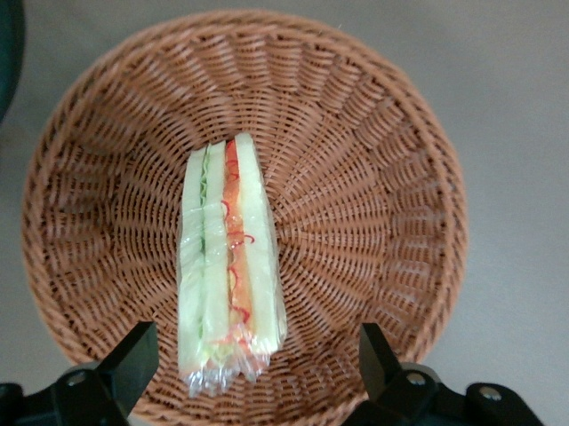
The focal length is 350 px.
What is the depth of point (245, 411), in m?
0.255
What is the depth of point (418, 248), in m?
0.251
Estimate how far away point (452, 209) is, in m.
0.225
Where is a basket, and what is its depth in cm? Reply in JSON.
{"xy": [373, 177], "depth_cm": 26.5}
